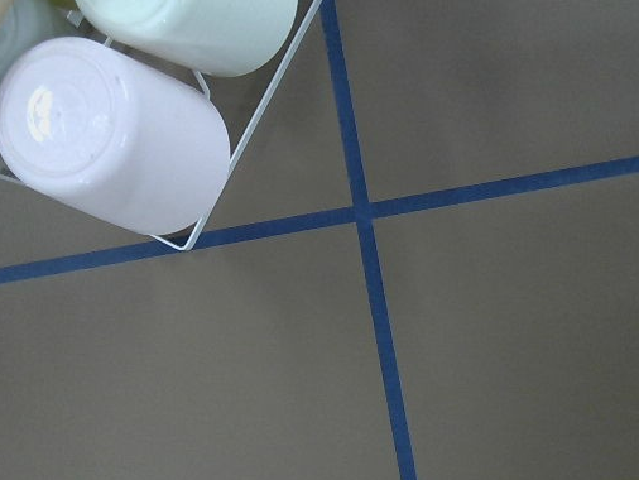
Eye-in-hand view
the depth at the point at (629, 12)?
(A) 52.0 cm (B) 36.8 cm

B

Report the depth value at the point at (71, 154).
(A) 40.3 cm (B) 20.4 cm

B

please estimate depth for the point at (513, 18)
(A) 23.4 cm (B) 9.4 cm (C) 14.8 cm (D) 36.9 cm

D

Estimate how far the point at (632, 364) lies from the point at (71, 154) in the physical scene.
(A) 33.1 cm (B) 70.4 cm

A

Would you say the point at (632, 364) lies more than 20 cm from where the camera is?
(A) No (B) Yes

B

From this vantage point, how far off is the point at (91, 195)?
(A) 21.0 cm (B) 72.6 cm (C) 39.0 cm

A

